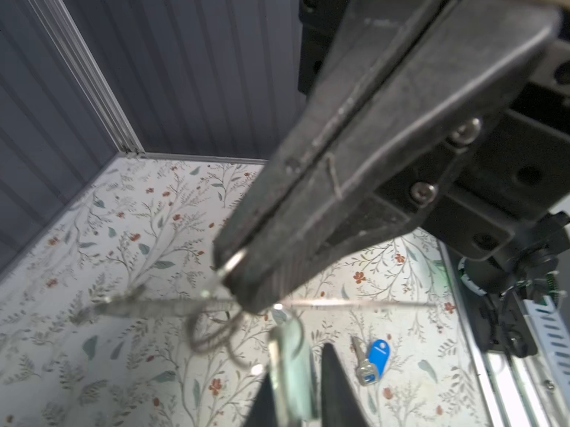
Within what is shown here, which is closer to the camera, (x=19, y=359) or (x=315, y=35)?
(x=315, y=35)

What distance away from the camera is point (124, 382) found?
32.3cm

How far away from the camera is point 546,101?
0.217 feet

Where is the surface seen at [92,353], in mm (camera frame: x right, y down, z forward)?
(-252, 173, 349)

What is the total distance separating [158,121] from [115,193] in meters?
0.20

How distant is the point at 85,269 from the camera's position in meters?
0.44

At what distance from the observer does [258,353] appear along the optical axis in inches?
12.94

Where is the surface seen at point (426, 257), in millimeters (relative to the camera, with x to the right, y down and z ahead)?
(234, 68, 395)

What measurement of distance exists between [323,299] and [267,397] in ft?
1.02

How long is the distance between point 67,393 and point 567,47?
48.9 cm

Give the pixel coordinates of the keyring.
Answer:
(297,358)

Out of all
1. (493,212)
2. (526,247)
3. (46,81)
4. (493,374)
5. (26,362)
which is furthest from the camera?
(46,81)

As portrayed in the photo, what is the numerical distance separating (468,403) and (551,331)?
161 millimetres

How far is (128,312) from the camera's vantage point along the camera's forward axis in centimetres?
38.1

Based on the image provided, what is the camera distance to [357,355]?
313 millimetres

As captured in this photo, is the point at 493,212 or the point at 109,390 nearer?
the point at 493,212

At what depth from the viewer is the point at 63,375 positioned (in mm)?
336

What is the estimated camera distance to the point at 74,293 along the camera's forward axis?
41.0cm
